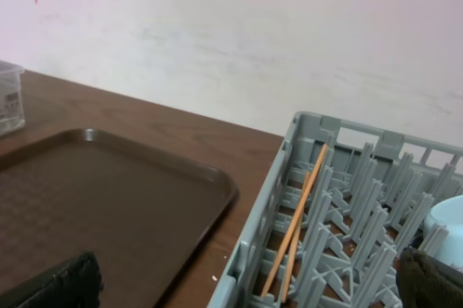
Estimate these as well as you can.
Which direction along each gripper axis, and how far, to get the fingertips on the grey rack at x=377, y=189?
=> Right by 146 mm, then down by 88 mm, then forward by 214 mm
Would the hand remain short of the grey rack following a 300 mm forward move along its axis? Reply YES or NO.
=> NO
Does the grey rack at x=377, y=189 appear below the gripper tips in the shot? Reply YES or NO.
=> NO
